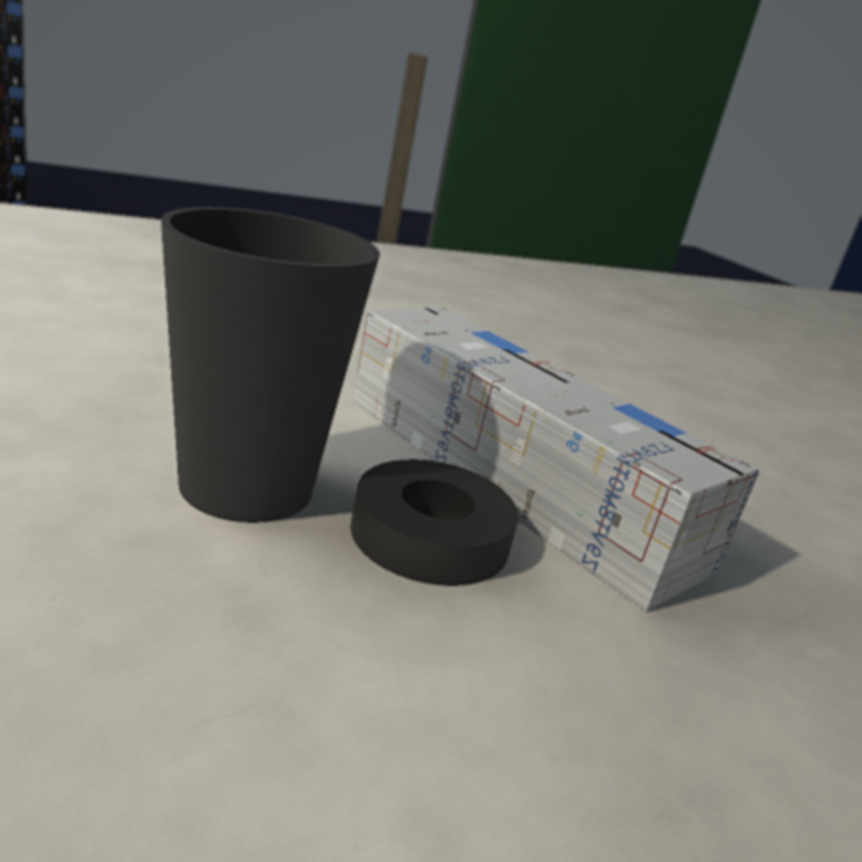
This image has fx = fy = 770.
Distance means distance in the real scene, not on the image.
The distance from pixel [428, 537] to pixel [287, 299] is 10.5 cm.
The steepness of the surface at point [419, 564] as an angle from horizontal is 90 degrees.
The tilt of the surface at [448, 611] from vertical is 90 degrees.
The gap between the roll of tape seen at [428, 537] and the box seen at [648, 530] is 1.3 cm.
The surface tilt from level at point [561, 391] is 0 degrees.
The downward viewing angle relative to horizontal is 24 degrees.
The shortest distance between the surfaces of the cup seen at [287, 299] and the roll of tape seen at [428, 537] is 1.8 cm.
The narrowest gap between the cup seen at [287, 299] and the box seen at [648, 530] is 6.6 cm.
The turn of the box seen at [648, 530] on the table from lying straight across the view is 50 degrees.
